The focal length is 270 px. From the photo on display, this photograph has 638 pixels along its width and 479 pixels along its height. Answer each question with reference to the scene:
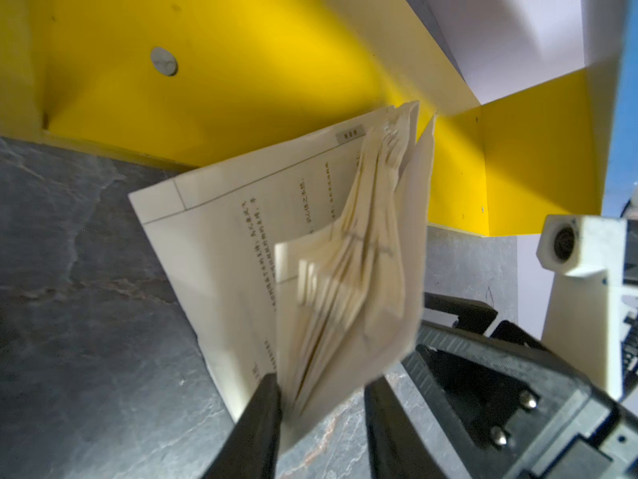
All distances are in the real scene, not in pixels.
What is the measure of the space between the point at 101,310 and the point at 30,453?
4.1 cm

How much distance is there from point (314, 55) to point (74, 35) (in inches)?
4.67

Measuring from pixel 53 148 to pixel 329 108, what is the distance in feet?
0.444

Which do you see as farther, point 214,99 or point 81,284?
point 214,99

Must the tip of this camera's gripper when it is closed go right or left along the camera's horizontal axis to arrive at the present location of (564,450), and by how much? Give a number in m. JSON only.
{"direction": "right", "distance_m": 0.109}

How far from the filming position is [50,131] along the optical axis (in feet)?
0.266

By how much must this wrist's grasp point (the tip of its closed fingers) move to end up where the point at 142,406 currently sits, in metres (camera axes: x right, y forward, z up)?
(-0.067, 0.009, -0.010)

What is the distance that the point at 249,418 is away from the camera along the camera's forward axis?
7.2 cm

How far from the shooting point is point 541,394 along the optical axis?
11.9 centimetres

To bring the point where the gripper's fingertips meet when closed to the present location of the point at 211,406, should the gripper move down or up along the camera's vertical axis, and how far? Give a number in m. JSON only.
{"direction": "down", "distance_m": 0.021}

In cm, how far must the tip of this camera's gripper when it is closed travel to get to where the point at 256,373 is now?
4.5

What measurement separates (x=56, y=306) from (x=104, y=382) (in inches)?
1.17

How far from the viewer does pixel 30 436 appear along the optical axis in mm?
83

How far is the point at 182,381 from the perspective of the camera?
0.114m

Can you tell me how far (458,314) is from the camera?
19.4 cm

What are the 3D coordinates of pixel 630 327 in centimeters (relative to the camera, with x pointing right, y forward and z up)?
(15.7, 13.6, -4.1)

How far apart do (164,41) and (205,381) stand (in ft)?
0.436

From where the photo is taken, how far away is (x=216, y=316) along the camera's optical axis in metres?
0.120

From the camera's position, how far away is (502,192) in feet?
1.347

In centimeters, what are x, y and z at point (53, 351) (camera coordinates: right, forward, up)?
(-8.7, 8.8, -3.4)

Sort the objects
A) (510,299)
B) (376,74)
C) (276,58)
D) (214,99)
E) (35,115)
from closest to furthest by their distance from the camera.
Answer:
(35,115) → (214,99) → (276,58) → (376,74) → (510,299)

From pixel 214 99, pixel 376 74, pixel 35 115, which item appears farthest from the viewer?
pixel 376 74

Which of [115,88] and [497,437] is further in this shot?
[497,437]

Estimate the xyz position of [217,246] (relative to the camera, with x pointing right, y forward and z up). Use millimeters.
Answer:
(-44, 117, -3)

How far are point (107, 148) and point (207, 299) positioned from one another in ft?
0.212

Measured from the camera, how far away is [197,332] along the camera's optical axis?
0.389ft
